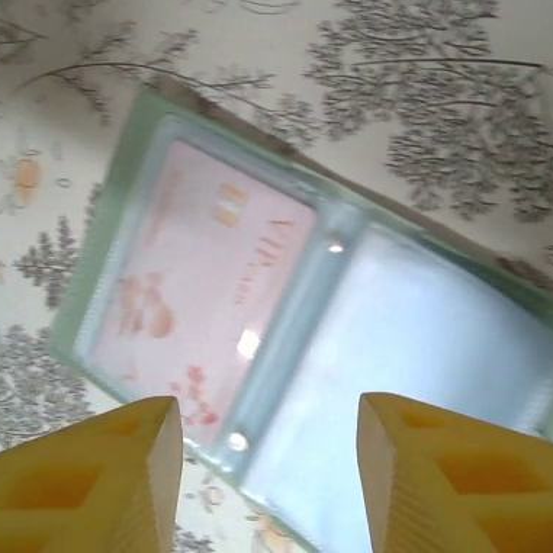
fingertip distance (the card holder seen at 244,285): 81mm
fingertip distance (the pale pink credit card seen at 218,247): 88mm
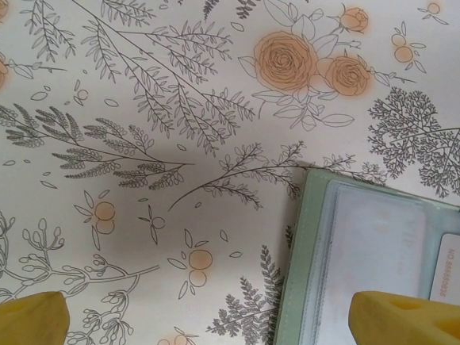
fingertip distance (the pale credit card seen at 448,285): 155mm
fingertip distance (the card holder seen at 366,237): 112mm
